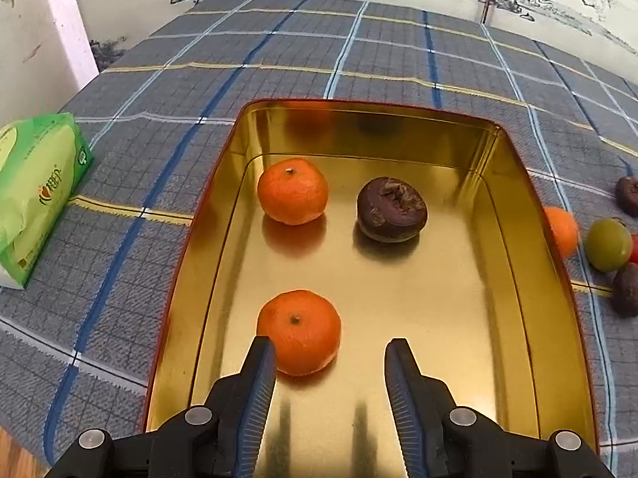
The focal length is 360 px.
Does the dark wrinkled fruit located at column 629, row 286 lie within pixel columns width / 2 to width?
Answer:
Yes.
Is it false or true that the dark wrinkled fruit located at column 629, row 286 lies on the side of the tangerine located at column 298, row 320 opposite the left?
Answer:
True.
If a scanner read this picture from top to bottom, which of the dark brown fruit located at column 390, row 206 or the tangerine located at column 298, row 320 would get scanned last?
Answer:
The tangerine.
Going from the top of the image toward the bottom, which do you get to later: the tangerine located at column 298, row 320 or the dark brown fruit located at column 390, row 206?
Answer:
The tangerine.
